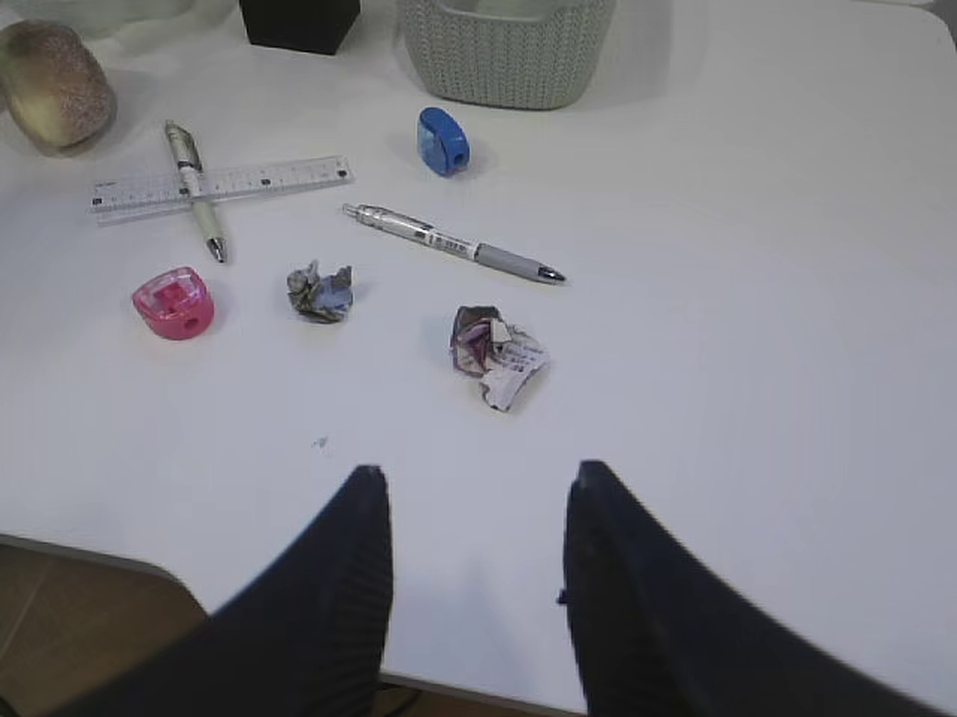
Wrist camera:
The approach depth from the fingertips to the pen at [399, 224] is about 34.3 cm.
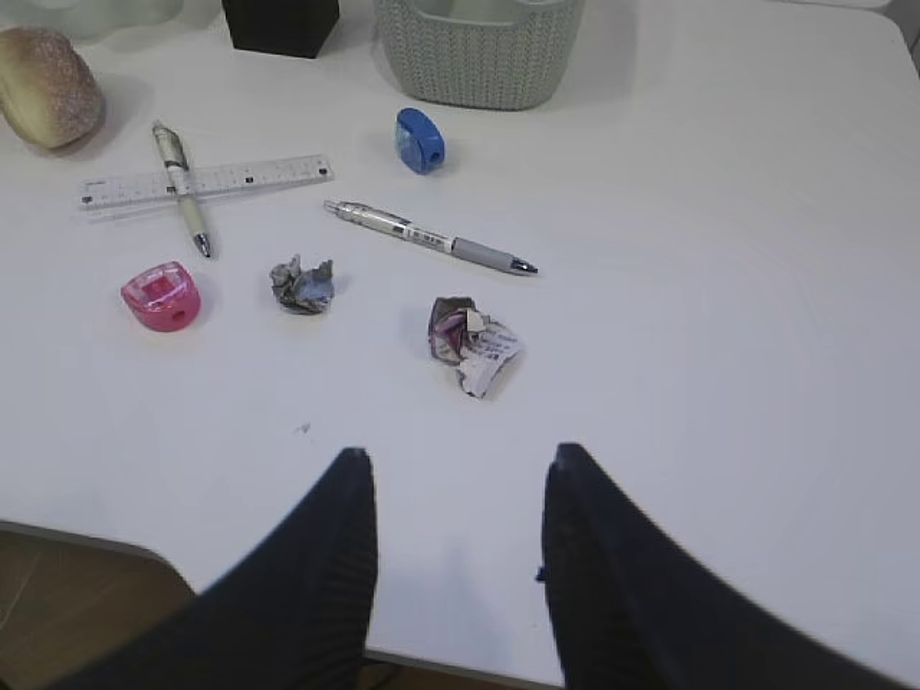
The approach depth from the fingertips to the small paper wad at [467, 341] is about 25.0 cm.
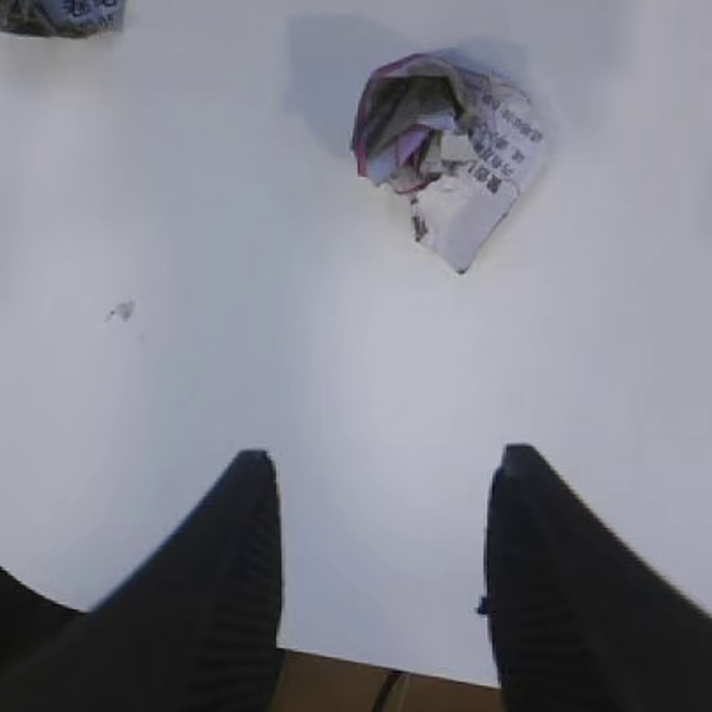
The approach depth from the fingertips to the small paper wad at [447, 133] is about 10.1 cm.
